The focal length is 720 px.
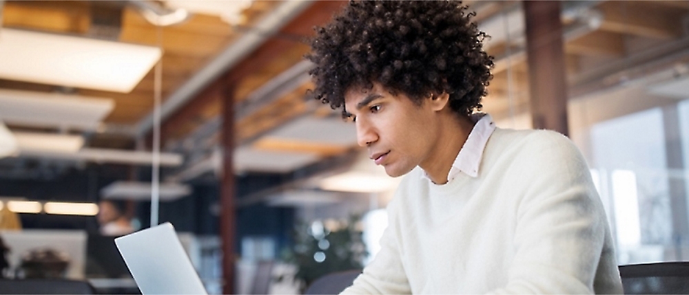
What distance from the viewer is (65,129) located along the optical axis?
4.29 m

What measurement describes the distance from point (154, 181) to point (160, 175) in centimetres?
7

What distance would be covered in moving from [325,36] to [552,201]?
64 cm

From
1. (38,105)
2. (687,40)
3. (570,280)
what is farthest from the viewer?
(38,105)

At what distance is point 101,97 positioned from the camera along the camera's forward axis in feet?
14.3

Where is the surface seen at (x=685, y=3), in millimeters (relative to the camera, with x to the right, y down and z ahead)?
(1624, -686, 3441)

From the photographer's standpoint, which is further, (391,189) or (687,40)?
(391,189)

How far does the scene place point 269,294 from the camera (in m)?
6.39

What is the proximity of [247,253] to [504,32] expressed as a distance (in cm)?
324

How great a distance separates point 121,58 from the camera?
171 inches

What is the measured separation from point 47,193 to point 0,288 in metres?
2.24

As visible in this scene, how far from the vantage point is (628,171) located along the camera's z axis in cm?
371

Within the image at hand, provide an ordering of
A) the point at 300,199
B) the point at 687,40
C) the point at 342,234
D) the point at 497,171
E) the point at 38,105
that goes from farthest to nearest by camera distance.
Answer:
the point at 300,199
the point at 342,234
the point at 38,105
the point at 687,40
the point at 497,171

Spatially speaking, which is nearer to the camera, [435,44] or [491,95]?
[435,44]

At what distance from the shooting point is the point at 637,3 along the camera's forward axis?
3.70 m

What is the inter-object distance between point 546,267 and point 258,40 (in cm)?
441

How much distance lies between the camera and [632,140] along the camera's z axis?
3705 millimetres

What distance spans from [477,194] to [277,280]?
4088mm

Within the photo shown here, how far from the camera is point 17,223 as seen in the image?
13.5 feet

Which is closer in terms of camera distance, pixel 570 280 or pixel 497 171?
pixel 570 280

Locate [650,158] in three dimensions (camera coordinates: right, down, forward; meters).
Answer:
(1.53, 0.05, 3.60)

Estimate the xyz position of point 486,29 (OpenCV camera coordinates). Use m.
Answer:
(0.86, -0.71, 4.35)

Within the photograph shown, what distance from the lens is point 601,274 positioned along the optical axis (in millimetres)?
1181
